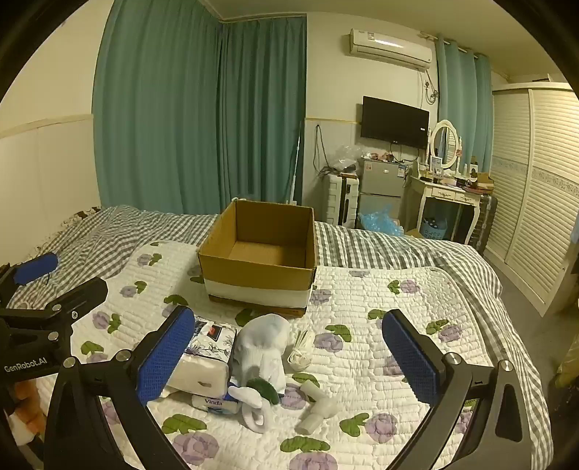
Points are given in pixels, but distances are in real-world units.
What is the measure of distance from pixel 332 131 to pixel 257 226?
6.059 feet

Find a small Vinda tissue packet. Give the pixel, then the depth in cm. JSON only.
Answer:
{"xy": [215, 402], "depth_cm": 17.5}

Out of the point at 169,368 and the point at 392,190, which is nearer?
the point at 169,368

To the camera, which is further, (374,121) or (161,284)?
(374,121)

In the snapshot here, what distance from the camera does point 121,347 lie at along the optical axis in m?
0.259

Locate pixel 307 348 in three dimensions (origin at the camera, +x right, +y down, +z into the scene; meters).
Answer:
(0.025, 0.151, 0.273)

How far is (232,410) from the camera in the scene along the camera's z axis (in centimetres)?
17.4

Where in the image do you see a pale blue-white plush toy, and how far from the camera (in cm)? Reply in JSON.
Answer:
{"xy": [262, 358], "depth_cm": 24.1}

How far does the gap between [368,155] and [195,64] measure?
5.713 feet

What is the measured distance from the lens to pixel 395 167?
1.718 meters

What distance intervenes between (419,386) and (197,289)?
1.350 feet

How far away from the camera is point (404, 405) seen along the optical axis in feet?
0.636

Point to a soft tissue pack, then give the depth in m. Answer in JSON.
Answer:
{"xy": [202, 360], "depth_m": 0.185}

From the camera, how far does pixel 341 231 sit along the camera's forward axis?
25.12 inches

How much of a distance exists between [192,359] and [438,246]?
0.610m

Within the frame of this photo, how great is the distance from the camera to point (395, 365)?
0.841ft

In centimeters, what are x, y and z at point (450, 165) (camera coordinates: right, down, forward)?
(166.5, -73.3, 181.8)

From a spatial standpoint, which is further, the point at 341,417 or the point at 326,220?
the point at 326,220

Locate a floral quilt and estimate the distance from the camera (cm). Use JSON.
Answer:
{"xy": [363, 327], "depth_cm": 33.0}

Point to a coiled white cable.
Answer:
[301, 349]

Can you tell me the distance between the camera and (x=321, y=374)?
26.1cm

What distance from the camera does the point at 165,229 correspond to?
608mm
